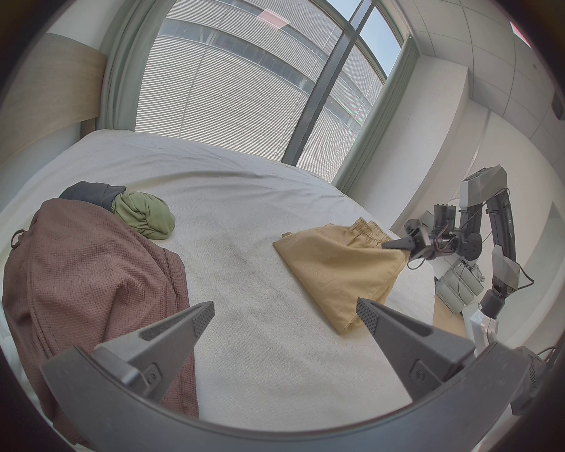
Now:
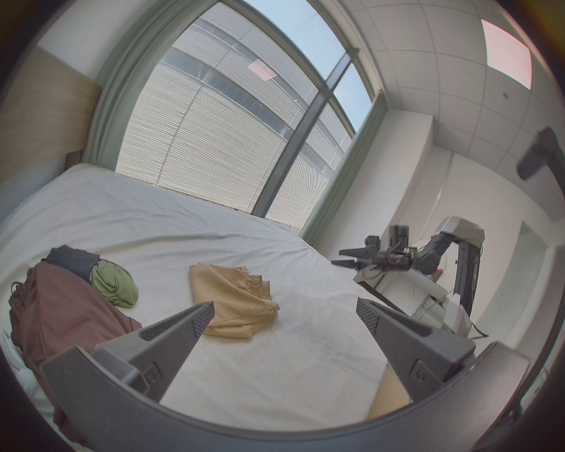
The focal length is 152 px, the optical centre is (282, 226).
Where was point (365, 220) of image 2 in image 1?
[400, 173]
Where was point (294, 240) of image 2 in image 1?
[329, 187]
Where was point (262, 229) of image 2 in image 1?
[296, 174]
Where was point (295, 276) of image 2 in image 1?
[339, 216]
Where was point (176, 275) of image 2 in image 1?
[217, 205]
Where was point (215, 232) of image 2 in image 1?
[250, 172]
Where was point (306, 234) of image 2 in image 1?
[338, 185]
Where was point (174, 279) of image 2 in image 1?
[216, 209]
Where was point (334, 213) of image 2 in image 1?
[366, 164]
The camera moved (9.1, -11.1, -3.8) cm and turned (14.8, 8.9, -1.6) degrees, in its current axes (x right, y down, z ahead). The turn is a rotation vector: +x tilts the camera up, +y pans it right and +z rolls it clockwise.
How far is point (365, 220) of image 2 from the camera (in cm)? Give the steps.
In image 1: (400, 173)
Lens distortion: too large to triangulate
Estimated depth ≈ 192.9 cm
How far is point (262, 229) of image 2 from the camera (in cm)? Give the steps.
In image 1: (296, 174)
Lens distortion: small
With the camera's turn undone = (296, 174) rotated by (-14.8, -8.9, 1.6) degrees = (273, 215)
Shift in y = 215 − 229 = -14 px
Pixels from centre = 215 − 226 = -11 px
Depth = (focal length × move down − pixels from centre × move ahead) / shift = (152 × (-11.1) − (-11) × (-3.8)) / (-14) = (-1687.2 − 41.8) / (-14) = -1729 / (-14) = 123.5 cm
